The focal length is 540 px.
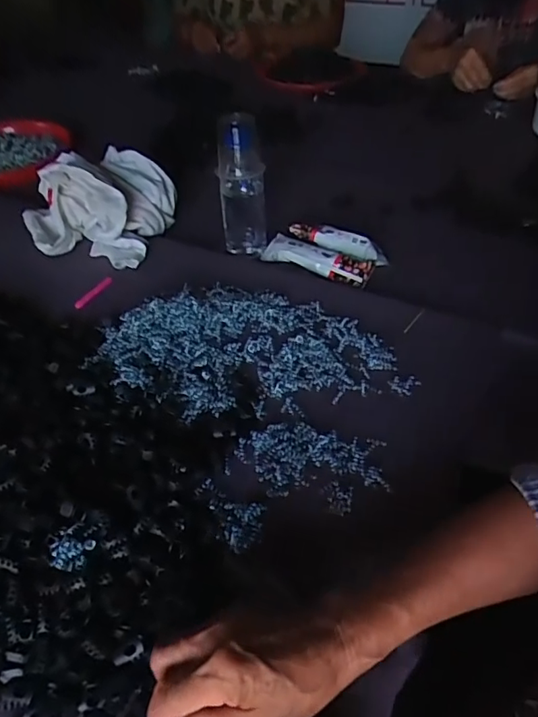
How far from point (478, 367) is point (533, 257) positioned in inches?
11.75

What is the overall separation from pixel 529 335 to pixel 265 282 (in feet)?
1.083

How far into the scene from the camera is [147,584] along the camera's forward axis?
1.295 ft

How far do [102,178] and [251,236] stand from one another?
220 mm

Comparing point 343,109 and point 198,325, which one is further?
point 343,109

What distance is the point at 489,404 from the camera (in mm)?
638

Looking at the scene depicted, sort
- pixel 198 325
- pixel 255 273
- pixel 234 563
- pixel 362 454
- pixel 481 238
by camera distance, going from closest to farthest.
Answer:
pixel 234 563
pixel 362 454
pixel 198 325
pixel 255 273
pixel 481 238

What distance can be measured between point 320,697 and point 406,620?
0.222 ft

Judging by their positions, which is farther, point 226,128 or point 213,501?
point 226,128

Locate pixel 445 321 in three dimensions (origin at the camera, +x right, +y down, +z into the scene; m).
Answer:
(0.210, -0.045, 0.643)

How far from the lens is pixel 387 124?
42.59 inches

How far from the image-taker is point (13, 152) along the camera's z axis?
1.039 metres

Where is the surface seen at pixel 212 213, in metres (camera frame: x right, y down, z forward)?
(-0.103, -0.265, 0.984)

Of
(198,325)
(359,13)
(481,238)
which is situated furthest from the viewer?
(359,13)

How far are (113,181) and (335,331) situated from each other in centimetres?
39.3

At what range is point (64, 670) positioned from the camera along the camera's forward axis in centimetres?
35.3

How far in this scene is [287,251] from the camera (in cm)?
74.5

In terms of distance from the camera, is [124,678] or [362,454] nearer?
[124,678]

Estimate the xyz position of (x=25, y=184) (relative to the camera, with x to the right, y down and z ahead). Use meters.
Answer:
(-0.396, -0.283, 0.879)

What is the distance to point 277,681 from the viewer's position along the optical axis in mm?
301

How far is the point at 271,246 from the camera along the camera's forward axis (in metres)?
0.776

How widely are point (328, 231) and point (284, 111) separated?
1.427ft

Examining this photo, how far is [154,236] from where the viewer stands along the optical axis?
30.92 inches
